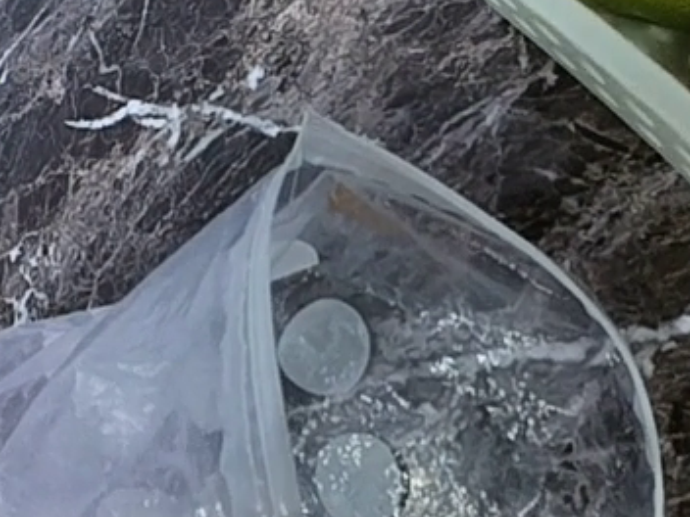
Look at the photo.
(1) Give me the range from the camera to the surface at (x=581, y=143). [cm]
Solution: 17.2 cm.
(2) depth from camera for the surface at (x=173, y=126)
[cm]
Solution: 25.4 cm.
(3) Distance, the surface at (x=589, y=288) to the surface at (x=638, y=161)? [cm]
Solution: 3.6 cm.
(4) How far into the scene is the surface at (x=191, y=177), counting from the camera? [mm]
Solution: 244 mm.
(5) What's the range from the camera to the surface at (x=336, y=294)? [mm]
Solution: 204 mm.
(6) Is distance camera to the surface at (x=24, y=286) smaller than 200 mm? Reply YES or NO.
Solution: NO.
